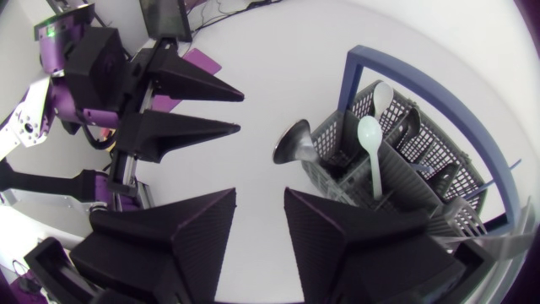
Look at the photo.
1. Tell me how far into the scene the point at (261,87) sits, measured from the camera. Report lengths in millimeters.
428 millimetres
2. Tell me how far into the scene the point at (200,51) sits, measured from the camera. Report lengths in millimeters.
609 millimetres
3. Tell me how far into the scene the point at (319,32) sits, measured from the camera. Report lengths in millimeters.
480 millimetres
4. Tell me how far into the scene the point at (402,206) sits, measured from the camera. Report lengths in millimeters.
198 millimetres
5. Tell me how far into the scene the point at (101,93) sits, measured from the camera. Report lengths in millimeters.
94 millimetres
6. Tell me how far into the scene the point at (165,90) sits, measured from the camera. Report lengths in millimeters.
166 millimetres
